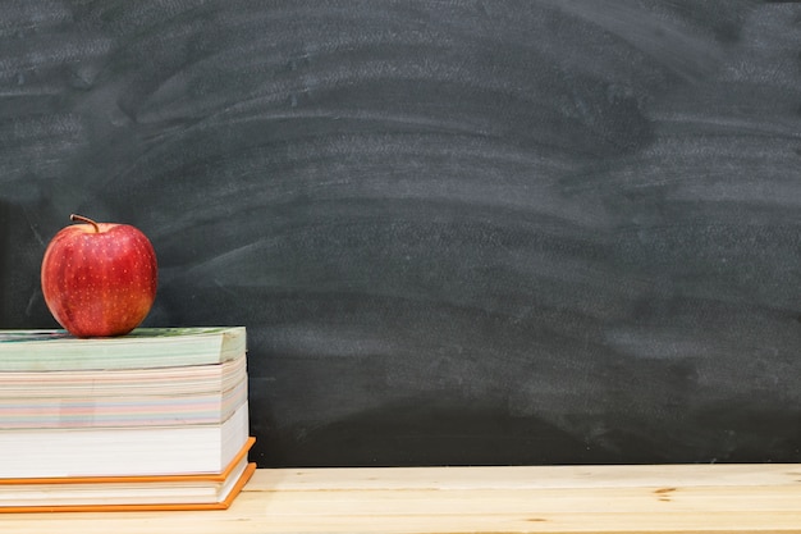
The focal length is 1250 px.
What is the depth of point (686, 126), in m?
0.910
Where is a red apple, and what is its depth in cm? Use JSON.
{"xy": [99, 278], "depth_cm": 80.4}
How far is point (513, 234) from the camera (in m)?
0.909
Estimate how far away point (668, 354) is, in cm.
91.2
